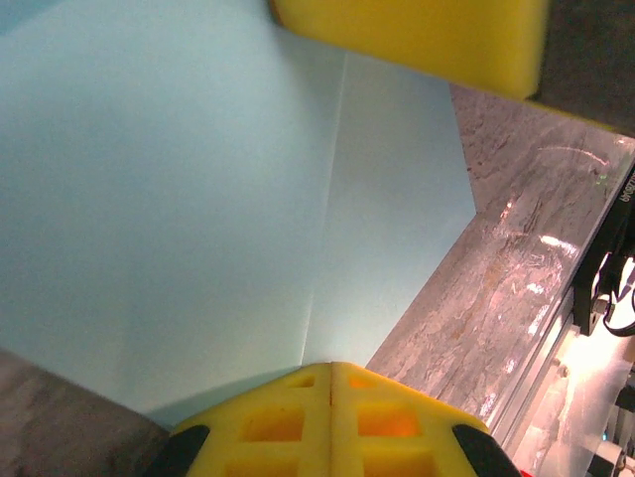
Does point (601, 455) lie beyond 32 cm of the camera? yes
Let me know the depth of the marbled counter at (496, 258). 15.0 cm
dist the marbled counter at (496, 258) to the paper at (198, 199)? 12.5 cm
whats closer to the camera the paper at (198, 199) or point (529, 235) the paper at (198, 199)
